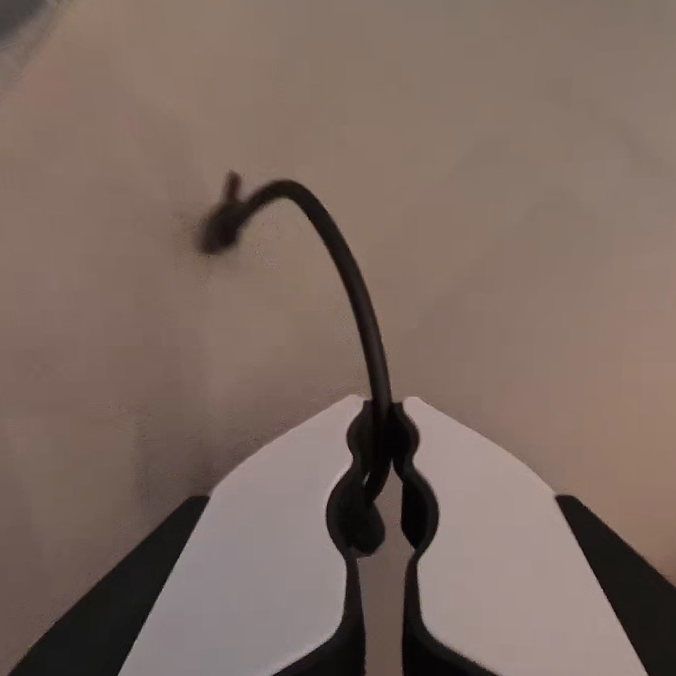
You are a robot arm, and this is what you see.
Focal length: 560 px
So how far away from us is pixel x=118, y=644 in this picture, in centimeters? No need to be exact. Approx. 7 cm
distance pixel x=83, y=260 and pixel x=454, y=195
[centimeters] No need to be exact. Approx. 16 cm
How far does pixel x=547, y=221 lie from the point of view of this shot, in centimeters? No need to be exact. Approx. 22 cm
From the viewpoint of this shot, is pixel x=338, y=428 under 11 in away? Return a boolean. True
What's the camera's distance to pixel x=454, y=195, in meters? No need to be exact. Approx. 0.23 m
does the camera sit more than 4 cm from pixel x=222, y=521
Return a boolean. True
